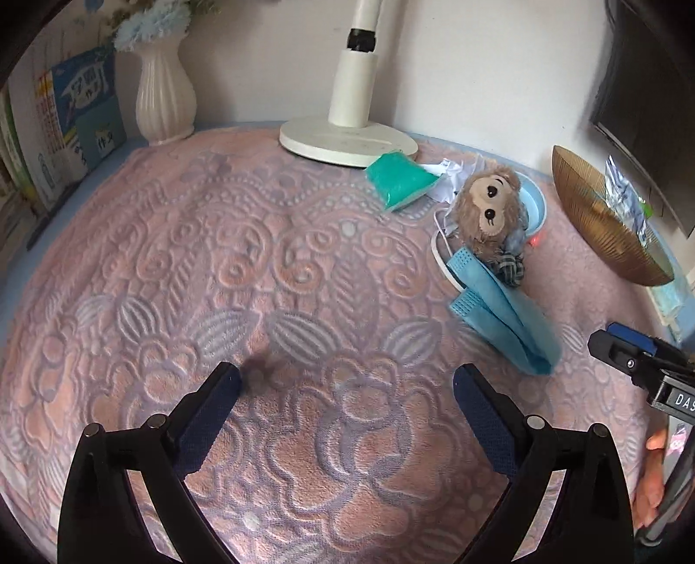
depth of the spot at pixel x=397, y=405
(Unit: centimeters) about 11.2 centimeters
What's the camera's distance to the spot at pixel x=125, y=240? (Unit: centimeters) about 14.6 centimeters
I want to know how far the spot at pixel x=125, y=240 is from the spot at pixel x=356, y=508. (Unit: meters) about 0.219 meters
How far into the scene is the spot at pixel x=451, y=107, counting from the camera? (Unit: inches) about 12.6 inches
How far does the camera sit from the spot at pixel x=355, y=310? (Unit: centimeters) about 14.1 centimeters
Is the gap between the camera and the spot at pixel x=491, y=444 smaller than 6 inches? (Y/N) Y
